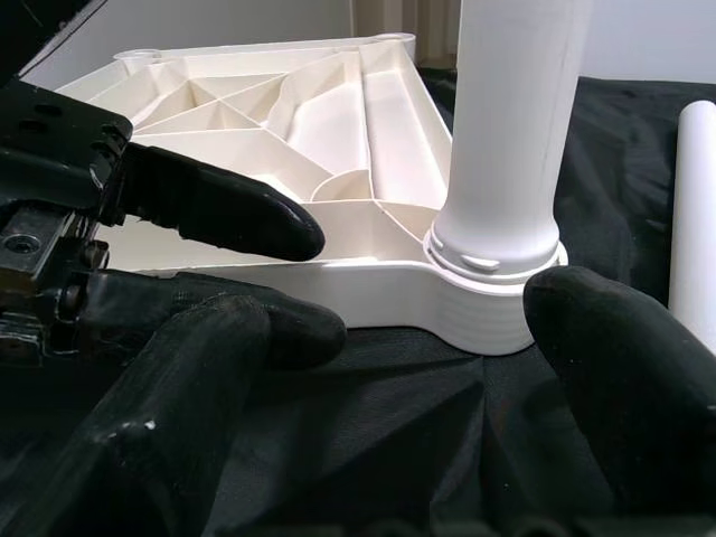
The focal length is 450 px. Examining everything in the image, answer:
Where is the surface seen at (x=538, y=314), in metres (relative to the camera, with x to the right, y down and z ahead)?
(0.039, 0.011, 0.099)

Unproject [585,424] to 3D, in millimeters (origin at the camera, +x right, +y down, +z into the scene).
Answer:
(41, 30, 82)

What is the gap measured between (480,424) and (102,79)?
1.257 feet

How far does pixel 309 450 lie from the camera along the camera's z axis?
0.429 ft

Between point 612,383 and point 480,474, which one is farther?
point 480,474

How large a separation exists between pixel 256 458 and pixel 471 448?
61 mm

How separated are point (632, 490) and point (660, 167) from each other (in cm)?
30.5

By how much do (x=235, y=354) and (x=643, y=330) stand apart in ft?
0.21

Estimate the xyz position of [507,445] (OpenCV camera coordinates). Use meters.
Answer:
(0.041, 0.051, 0.126)

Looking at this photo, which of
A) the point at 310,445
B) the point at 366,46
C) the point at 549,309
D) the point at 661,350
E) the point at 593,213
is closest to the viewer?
the point at 661,350

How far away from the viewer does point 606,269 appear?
0.19m

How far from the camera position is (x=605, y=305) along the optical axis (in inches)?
2.83

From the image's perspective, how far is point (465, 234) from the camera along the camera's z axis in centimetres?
14.4

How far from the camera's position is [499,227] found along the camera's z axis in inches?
5.41

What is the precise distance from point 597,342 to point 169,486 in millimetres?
68

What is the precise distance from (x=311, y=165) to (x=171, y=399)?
7.76 inches

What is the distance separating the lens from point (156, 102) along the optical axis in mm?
343

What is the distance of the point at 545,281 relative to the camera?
3.94 inches

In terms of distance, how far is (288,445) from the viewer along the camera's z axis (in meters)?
0.13

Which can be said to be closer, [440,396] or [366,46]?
[440,396]

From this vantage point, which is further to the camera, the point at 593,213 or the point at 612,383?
the point at 593,213

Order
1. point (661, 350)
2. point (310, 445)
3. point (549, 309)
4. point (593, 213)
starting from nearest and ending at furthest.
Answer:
1. point (661, 350)
2. point (549, 309)
3. point (310, 445)
4. point (593, 213)

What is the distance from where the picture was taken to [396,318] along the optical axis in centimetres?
16.3
